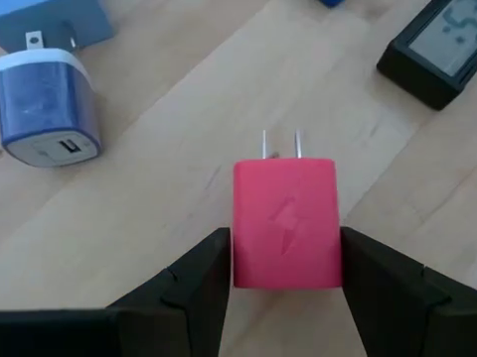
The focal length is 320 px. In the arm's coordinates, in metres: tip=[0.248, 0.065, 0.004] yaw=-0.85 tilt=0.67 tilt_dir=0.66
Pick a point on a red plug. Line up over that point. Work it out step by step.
Red plug: at (287, 254)
Where the gripper would land: (281, 237)
Offset right in the picture ≈ 0.000 m
Offset up in the picture ≈ -0.006 m
Picture right, in the arm's axes = (cos(yaw), sin(yaw)) = (cos(-0.85), sin(-0.85)) = (0.660, -0.751)
Picture up, in the arm's axes = (-sin(yaw), cos(yaw)) = (0.751, 0.660)
Move = offset right · picture right + offset up · picture up = 0.000 · (0.660, -0.751) + (-0.006) · (0.751, 0.660) = (-0.005, -0.004) m
New position = tip + move = (0.248, 0.065) + (-0.005, -0.004) = (0.243, 0.061) m
Length of the move = √((-0.005)² + (-0.004)²) = 0.006 m
Lined up to begin with (within 0.02 m)? 0.006 < 0.02, so yes
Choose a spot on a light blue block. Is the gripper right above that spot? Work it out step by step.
Light blue block: at (67, 19)
Where the gripper would land: (281, 237)
Offset right in the picture ≈ -0.090 m
Offset up in the picture ≈ 0.094 m
Picture right, in the arm's axes = (cos(yaw), sin(yaw)) = (cos(-0.85), sin(-0.85)) = (0.660, -0.751)
Picture up, in the arm's axes = (-sin(yaw), cos(yaw)) = (0.751, 0.660)
Move = offset right · picture right + offset up · picture up = -0.090 · (0.660, -0.751) + 0.094 · (0.751, 0.660) = (0.011, 0.130) m
New position = tip + move = (0.248, 0.065) + (0.011, 0.130) = (0.259, 0.195) m
Length of the move = √(0.011² + 0.130²) = 0.130 m
Lined up (within 0.02 m)? 0.130 ≥ 0.02, so no
